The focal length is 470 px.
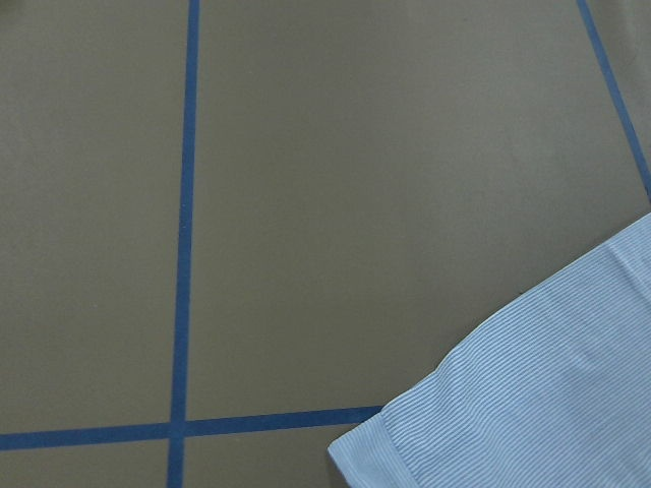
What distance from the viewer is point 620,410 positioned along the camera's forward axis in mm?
344

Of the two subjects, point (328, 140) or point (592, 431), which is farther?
point (328, 140)

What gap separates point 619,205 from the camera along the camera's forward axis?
1.340 ft

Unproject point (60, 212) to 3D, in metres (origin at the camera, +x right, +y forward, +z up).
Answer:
(-0.201, 0.358, 0.026)

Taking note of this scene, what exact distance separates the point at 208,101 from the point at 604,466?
41.3 centimetres

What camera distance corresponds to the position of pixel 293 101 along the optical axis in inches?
16.35

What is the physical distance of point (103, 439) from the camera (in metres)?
0.305

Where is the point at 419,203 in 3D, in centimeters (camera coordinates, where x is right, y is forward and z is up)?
(7.7, 39.0, 3.5)

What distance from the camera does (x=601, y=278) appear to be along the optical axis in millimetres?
379

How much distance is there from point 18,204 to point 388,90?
0.317 metres

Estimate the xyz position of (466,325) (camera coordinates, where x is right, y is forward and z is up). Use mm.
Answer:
(106, 356, -60)

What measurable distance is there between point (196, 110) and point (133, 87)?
2.29 inches

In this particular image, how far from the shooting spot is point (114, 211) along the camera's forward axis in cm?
36.2

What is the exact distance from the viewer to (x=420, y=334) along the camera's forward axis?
1.150 feet

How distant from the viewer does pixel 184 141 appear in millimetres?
391

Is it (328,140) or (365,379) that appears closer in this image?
(365,379)

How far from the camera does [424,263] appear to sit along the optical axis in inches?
14.61

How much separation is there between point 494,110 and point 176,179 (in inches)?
11.34

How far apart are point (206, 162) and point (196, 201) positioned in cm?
3.7

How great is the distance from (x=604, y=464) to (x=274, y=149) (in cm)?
33.9

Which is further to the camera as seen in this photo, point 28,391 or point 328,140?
point 328,140
